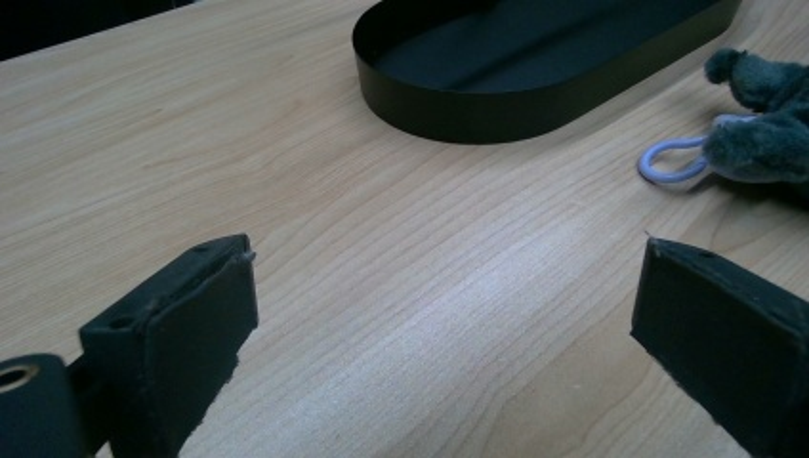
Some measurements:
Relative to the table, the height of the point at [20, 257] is 0.0 centimeters.
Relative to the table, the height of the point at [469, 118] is 1.6 centimeters.
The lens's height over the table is 14.1 centimeters.
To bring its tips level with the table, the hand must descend 5.0 centimeters.
